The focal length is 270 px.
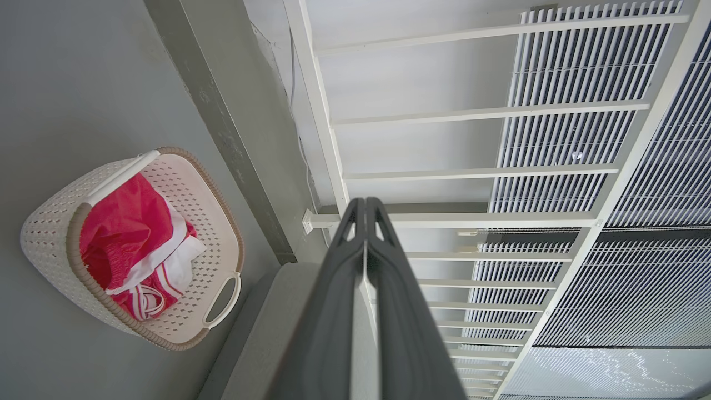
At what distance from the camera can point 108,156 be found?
1.396 feet

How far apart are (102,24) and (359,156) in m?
0.83

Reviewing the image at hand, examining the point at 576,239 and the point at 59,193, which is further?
the point at 576,239

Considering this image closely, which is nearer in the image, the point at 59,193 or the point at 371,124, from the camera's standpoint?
the point at 59,193

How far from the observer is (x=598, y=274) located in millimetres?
1075

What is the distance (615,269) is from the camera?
1.05 m

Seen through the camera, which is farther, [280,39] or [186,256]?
[280,39]

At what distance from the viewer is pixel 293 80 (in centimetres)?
90.7

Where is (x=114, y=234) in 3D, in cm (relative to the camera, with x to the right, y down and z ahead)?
(-32.9, 5.9, 35.9)

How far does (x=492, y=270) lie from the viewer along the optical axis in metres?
1.13

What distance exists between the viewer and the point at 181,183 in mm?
456

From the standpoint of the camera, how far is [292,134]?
97.1cm

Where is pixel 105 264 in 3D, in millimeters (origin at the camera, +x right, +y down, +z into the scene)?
(-342, 101, 358)

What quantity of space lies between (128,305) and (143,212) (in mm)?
156

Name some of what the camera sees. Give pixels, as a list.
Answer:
- basket (49,222)

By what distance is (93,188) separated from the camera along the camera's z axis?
0.932 ft

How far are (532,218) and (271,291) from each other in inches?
32.84

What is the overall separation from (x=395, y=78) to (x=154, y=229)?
787 millimetres
